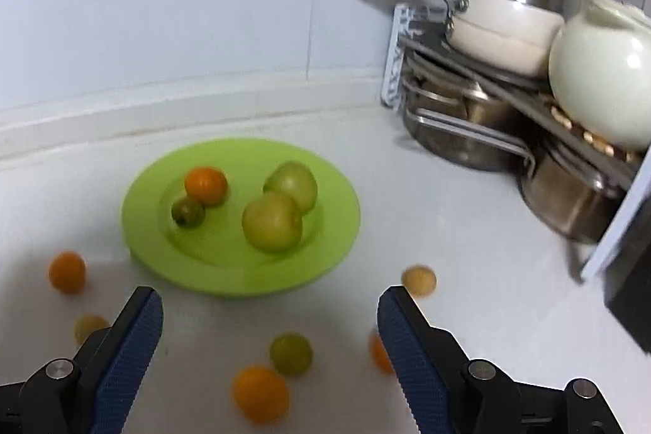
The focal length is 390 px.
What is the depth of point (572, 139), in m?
0.28
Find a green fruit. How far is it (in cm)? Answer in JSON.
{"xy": [290, 355], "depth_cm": 23.4}
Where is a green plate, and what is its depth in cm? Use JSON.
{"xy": [240, 279], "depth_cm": 29.3}
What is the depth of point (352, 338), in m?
0.27
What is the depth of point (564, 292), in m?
0.29
